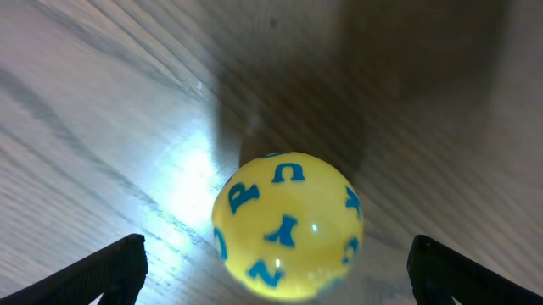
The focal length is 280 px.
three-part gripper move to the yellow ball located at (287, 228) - Right: 0.006 m; up: 0.006 m; forward: 0.004 m
